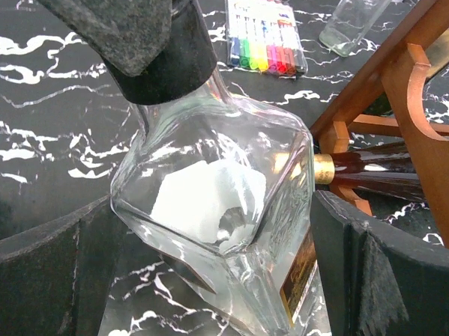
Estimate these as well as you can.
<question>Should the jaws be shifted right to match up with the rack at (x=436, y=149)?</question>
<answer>Yes.</answer>
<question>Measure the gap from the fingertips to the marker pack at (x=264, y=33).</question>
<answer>About 34.4 centimeters straight-line.</answer>
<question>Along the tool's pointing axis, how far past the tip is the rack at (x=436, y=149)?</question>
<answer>That'd be 6.7 centimeters.</answer>
